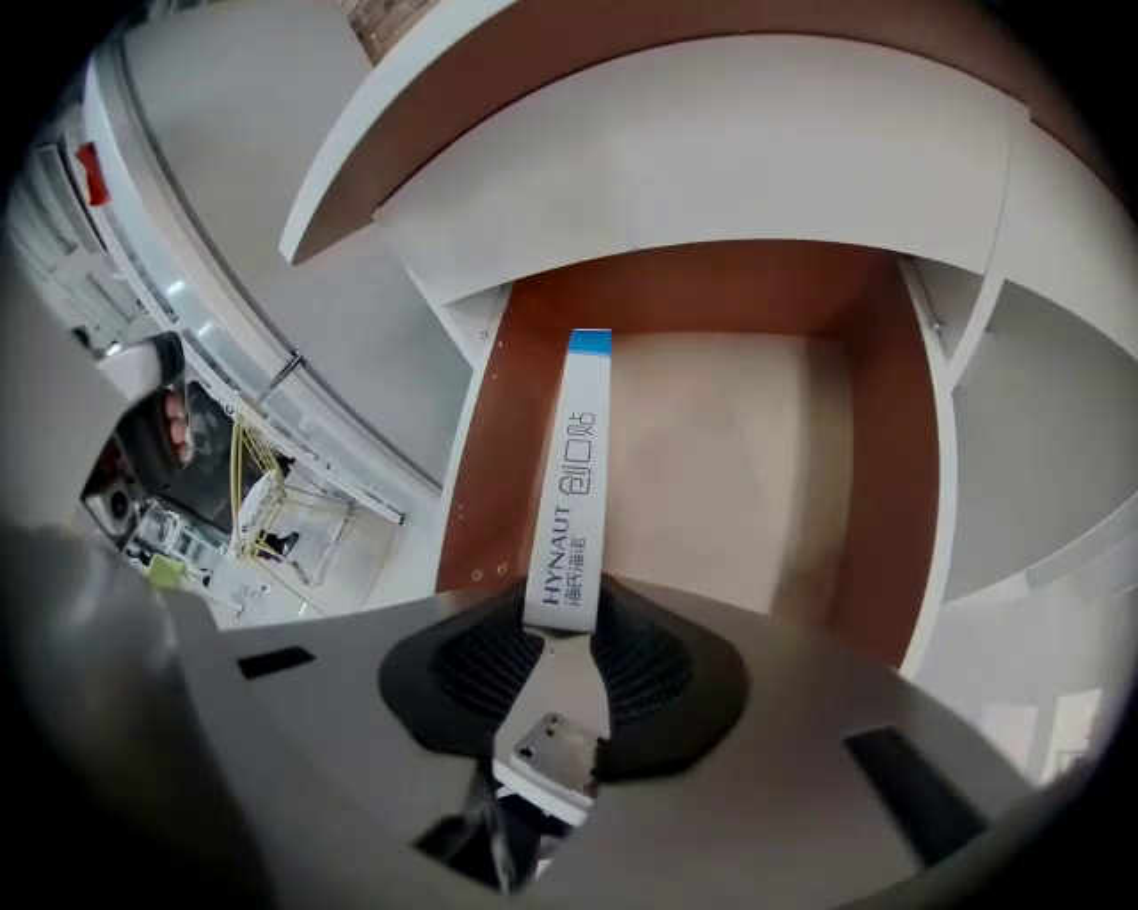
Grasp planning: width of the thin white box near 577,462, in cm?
2.3 cm.

